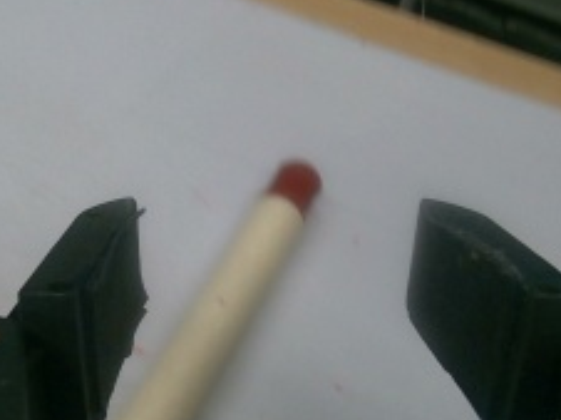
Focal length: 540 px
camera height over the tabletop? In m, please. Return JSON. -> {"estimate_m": 0.181}
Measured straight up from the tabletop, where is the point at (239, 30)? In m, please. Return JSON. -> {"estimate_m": 0.000}
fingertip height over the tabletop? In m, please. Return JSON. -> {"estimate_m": 0.092}
